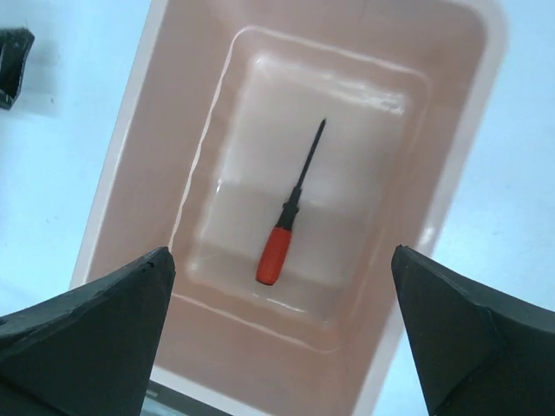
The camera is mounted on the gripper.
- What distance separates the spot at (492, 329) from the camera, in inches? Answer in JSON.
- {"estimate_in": 3.0}
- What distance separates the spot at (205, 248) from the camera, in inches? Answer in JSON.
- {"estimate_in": 15.2}
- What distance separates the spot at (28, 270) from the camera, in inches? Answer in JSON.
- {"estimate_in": 17.2}
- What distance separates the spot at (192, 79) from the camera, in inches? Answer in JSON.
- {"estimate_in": 12.0}
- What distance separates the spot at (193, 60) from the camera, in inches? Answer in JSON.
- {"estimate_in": 11.7}
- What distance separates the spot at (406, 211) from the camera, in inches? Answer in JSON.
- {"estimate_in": 10.7}
